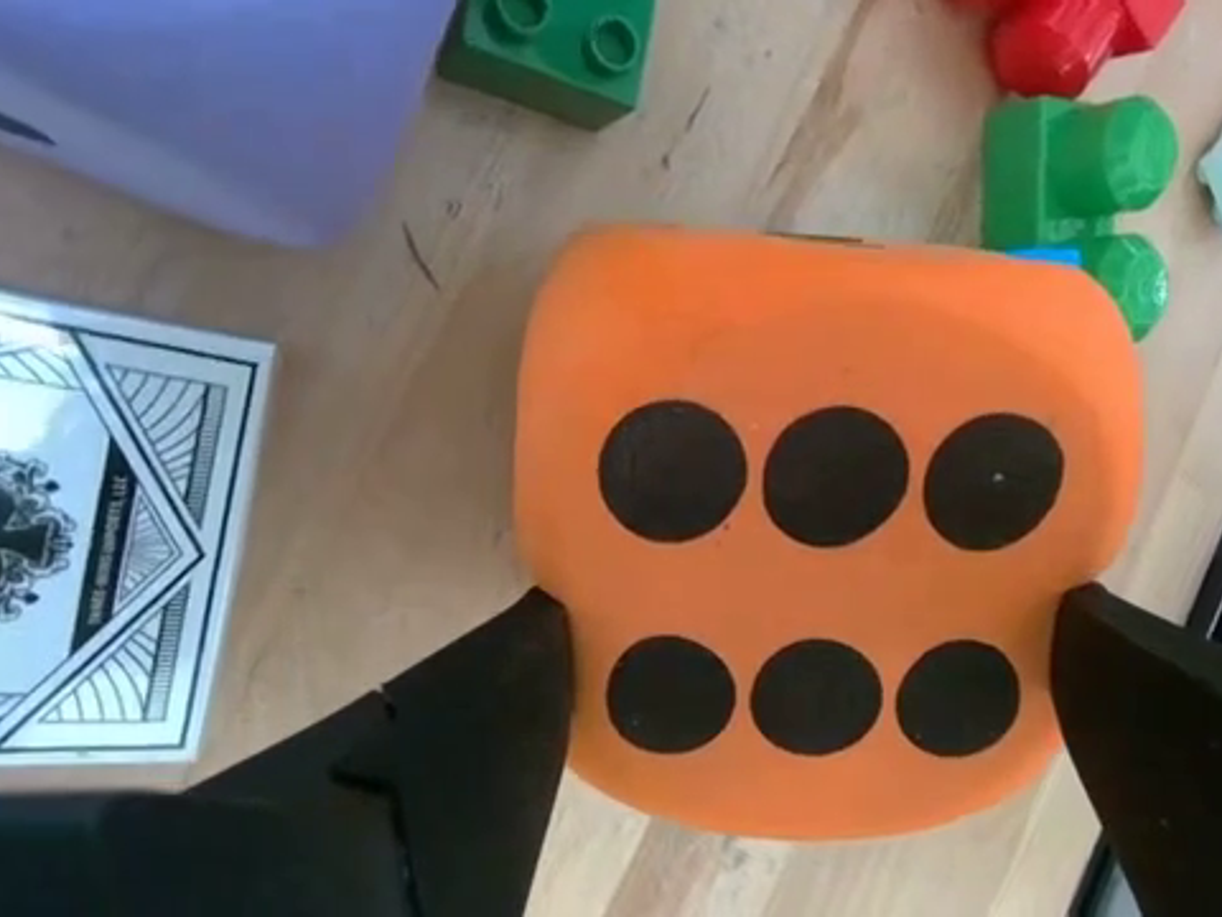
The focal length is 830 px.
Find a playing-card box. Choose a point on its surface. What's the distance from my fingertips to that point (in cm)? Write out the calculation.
Where the fingertips would meet: at (803, 611), depth ≈ 11.0 cm
Playing-card box: at (85, 411), depth ≈ 11.2 cm
Forward = object depth - fingertip depth = 11.2 - 11.0 = 0.2 cm
Right of the fingertips ≈ -9.8 cm
Down from the fingertips ≈ -2.7 cm
Straight-line distance = √(forward² + right² + down²) = √(0.2² + (-9.8)² + (-2.7)²) = 10.2 cm
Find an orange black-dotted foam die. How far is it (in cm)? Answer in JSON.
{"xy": [831, 419], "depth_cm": 9.2}
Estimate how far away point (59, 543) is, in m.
0.113
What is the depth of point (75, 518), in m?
0.113
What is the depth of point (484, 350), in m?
0.155
